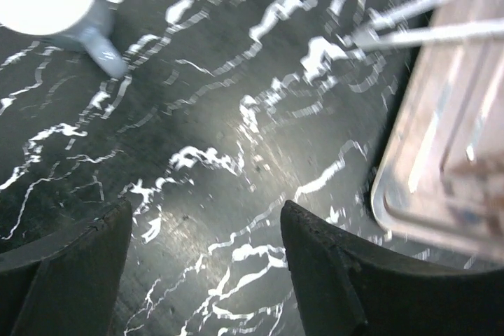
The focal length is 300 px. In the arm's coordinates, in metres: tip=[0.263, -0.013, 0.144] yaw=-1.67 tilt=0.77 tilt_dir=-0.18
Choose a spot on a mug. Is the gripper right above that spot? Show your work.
Mug: pixel (71, 24)
Going straight down, the gripper lands at: (196, 174)
Offset right in the picture ~ -0.075 m
Offset up in the picture ~ 0.099 m
Picture right, in the arm's axes = (cos(yaw), sin(yaw)) = (cos(-1.67), sin(-1.67)) = (-0.099, -0.995)
Picture up, in the arm's axes = (-sin(yaw), cos(yaw)) = (0.995, -0.099)
Move = offset right * picture right + offset up * picture up = -0.075 * (-0.099, -0.995) + 0.099 * (0.995, -0.099) = (0.106, 0.065) m
Goal = tip + move = (0.263, -0.013) + (0.106, 0.065) = (0.369, 0.052) m
Distance to move = sqrt(0.106**2 + 0.065**2) = 0.124 m
Lined up (within 0.02 m)? 0.124 >= 0.02, so no
